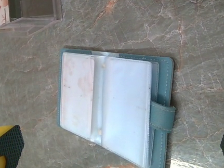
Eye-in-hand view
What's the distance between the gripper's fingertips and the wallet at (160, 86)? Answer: 8.8 cm
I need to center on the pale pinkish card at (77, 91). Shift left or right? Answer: left
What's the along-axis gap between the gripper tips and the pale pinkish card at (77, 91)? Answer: 12.6 cm
